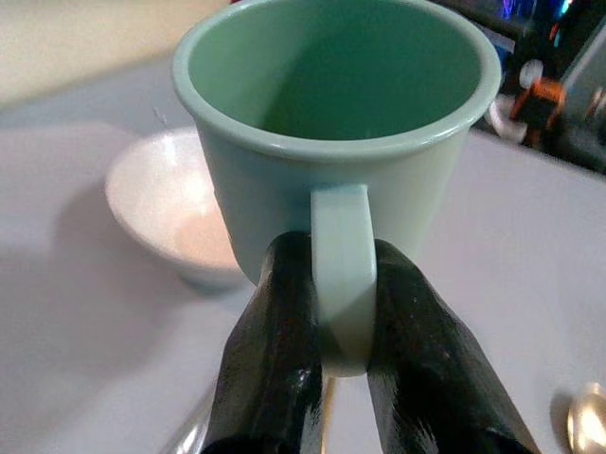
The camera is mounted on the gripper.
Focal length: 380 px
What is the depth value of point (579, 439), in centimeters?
24.3 cm
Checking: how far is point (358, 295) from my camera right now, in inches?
2.7 in
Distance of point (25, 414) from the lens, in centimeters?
19.5 cm
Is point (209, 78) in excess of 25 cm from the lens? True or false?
False
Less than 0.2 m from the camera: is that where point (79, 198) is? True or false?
False
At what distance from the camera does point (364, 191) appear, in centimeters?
7.9 cm
